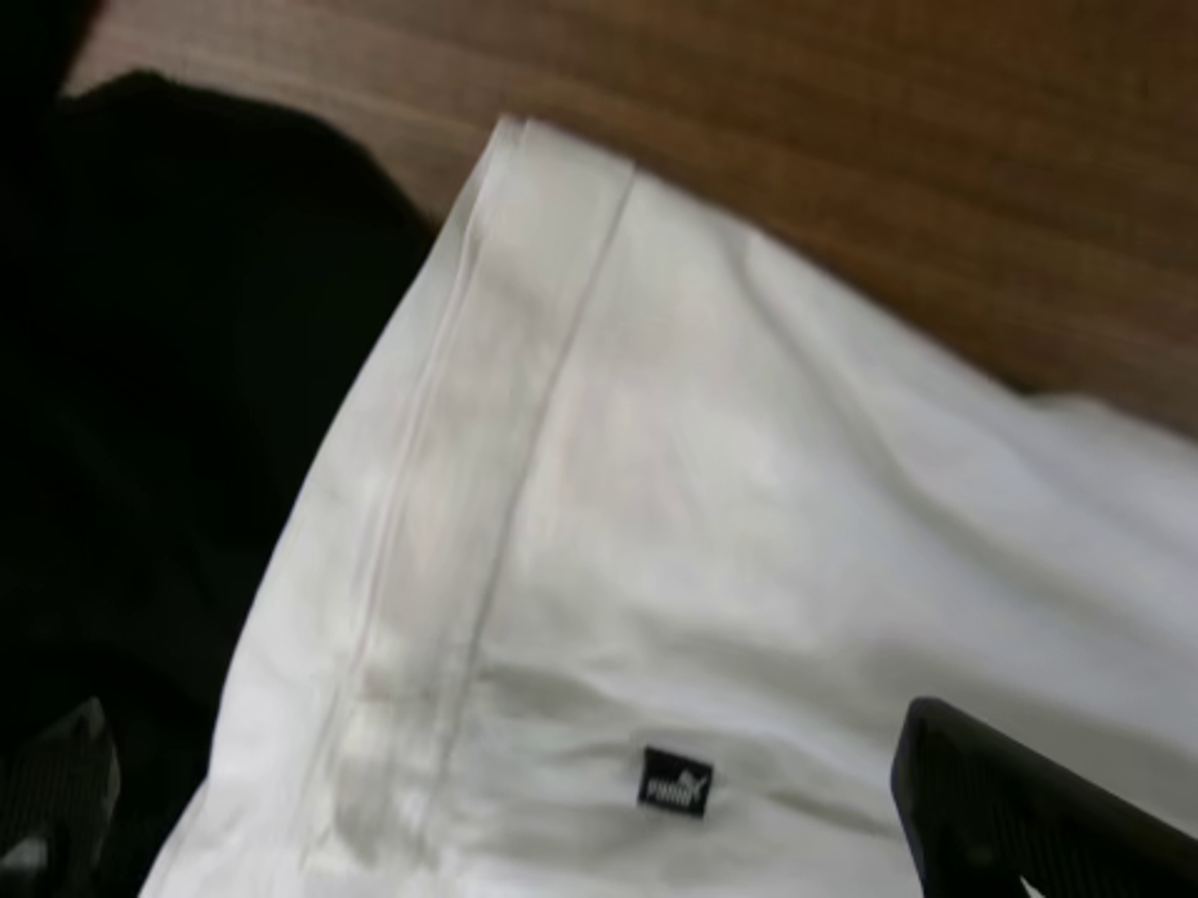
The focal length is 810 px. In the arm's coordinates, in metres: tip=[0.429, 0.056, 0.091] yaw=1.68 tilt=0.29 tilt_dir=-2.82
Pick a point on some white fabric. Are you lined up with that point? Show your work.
White fabric: pixel (690, 525)
Spot straight below the gripper: (532, 533)
Error right in the picture ≈ 0.036 m
Error up in the picture ≈ -0.001 m
Picture right, in the arm's axes = (cos(yaw), sin(yaw)) = (cos(1.68), sin(1.68)) = (-0.109, 0.994)
Picture up, in the arm's axes = (-sin(yaw), cos(yaw)) = (-0.994, -0.109)
Move = error right · picture right + error up · picture up = 0.036 · (-0.109, 0.994) + (-0.001) · (-0.994, -0.109) = (-0.003, 0.036) m
New position = tip + move = (0.429, 0.056) + (-0.003, 0.036) = (0.426, 0.092) m
Length of the move = √((-0.003)² + 0.036²) = 0.036 m
Lined up (within 0.02 m)? 0.036 ≥ 0.02, so no
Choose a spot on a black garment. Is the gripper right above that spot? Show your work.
Black garment: pixel (56, 298)
Spot straight below the gripper: (532, 533)
Error right in the picture ≈ -0.099 m
Error up in the picture ≈ 0.051 m
Picture right, in the arm's axes = (cos(yaw), sin(yaw)) = (cos(1.68), sin(1.68)) = (-0.109, 0.994)
Picture up, in the arm's axes = (-sin(yaw), cos(yaw)) = (-0.994, -0.109)
Move = error right · picture right + error up · picture up = -0.099 · (-0.109, 0.994) + 0.051 · (-0.994, -0.109) = (-0.040, -0.104) m
New position = tip + move = (0.429, 0.056) + (-0.040, -0.104) = (0.389, -0.048) m
Length of the move = √((-0.040)² + (-0.104)²) = 0.111 m
Lined up (within 0.02 m)? 0.111 ≥ 0.02, so no
